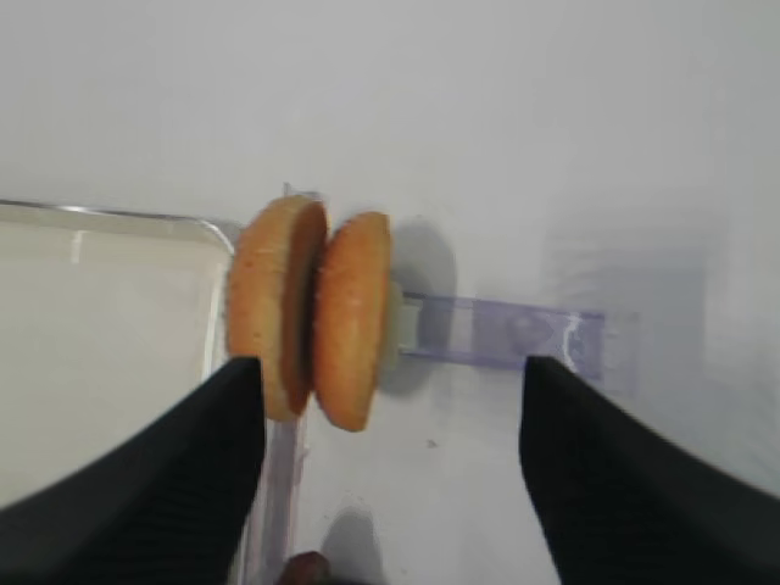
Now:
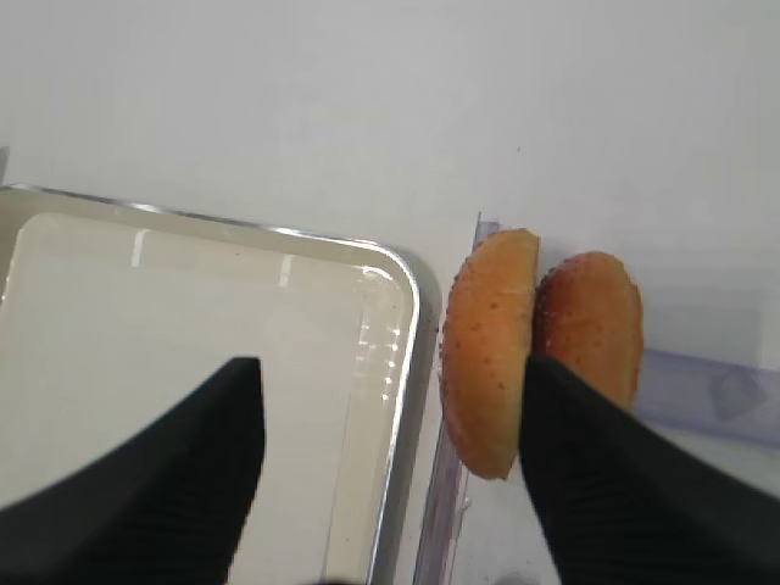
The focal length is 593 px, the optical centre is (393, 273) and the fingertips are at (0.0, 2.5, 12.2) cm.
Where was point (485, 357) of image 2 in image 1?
[243, 311]
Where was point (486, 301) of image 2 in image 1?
[244, 261]
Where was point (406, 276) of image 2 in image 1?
[227, 247]
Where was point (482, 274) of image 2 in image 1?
[247, 237]
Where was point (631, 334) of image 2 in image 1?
[380, 282]
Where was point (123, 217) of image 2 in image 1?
out of view
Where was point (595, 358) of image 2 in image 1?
[348, 305]
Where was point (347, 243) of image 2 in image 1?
[169, 219]
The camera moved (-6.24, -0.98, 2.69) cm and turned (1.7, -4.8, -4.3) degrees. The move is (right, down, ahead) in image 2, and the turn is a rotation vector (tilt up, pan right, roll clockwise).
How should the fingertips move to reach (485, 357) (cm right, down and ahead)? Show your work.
In image 1: (243, 311)
Lens distortion: small
Without the rotation = (243, 311) rotated by (-1.7, 4.8, 4.3) degrees = (292, 319)
Parallax in x = 292 - 485 = -193 px
Pixels from centre = 292 - 393 = -101 px
Depth = (focal length × move right - pixels from centre × move ahead) / parallax = (593 × (-6.24) - (-101) × 2.69) / (-193) = (-3700.32 - (-271.69)) / (-193) = -3428.63 / (-193) = 17.8 cm
Right of the camera = (x - centre x) × depth / focal length = (485 - 393) × 17.8 / 593 = 2.8 cm
Down from the camera = (y - centre y) × depth / focal length = (357 - 273) × 17.8 / 593 = 2.5 cm
Offset = (right, down, depth) - fingertips = (2.8, 2.5, 17.8) - (0.0, 2.5, 12.2) = (2.8, 0.0, 5.6) cm
Between the fingers? no
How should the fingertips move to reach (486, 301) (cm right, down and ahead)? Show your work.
In image 1: (244, 261)
Lens distortion: small
Without the rotation = (244, 261) rotated by (-1.7, 4.8, 4.3) degrees = (296, 270)
Parallax in x = 296 - 486 = -190 px
Pixels from centre = 296 - 393 = -97 px
Depth = (focal length × move right - pixels from centre × move ahead) / parallax = (593 × (-6.24) - (-97) × 2.69) / (-190) = (-3700.32 - (-260.93)) / (-190) = -3439.39 / (-190) = 18.1 cm
Right of the camera = (x - centre x) × depth / focal length = (486 - 393) × 18.1 / 593 = 2.8 cm
Down from the camera = (y - centre y) × depth / focal length = (301 - 273) × 18.1 / 593 = 0.9 cm
Offset = (right, down, depth) - fingertips = (2.8, 0.9, 18.1) - (0.0, 2.5, 12.2) = (2.8, -1.6, 5.9) cm
Between the fingers? no
